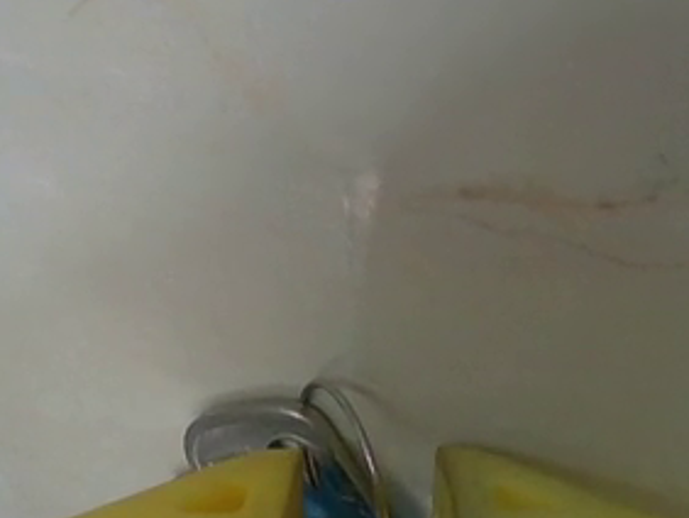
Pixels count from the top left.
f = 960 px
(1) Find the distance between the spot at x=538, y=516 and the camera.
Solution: I'd say 7.8 centimeters.
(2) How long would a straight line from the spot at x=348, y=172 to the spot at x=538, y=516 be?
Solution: They're about 3.3 centimeters apart.
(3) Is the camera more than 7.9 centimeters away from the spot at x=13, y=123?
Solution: Yep.
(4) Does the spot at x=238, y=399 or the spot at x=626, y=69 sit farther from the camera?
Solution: The spot at x=238, y=399 is further.
